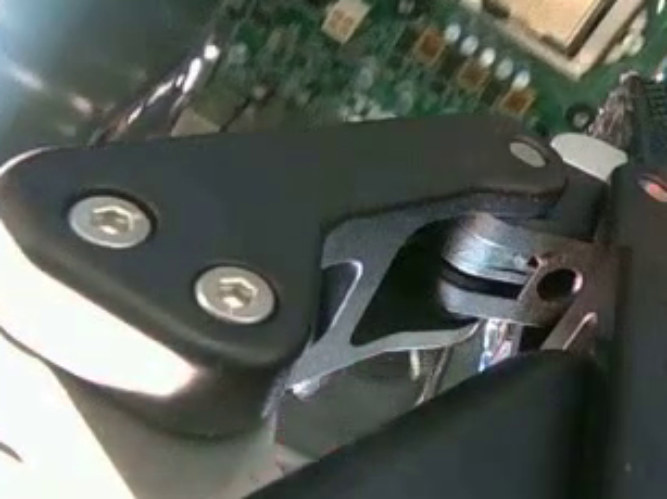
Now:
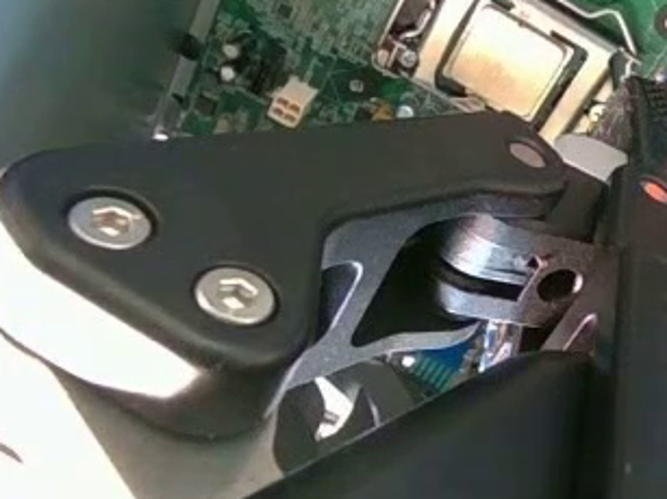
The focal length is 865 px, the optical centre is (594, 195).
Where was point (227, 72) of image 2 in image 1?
out of view
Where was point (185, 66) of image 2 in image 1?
out of view
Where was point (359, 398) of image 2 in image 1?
hidden
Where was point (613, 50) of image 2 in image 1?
out of view
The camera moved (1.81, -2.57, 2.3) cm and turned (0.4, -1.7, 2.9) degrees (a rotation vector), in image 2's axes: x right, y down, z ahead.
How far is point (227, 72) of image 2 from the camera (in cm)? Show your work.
Match in image 1: out of view, so can't triangulate
Depth ~ 27.7 cm
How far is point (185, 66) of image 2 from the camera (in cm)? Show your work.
Match in image 1: out of view, so can't triangulate
Depth ~ 30.2 cm
